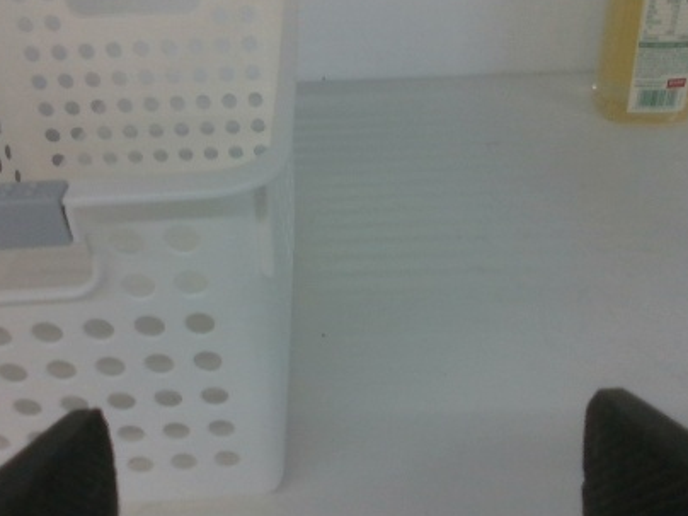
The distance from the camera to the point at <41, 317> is 0.221 meters.
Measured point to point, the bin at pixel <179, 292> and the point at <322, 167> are 0.287 meters apart.
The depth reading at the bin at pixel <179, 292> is 0.220 meters.
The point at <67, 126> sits 0.440 meters from the camera.
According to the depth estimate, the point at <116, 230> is 0.203 meters from the camera.
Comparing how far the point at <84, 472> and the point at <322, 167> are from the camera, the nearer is the point at <84, 472>.
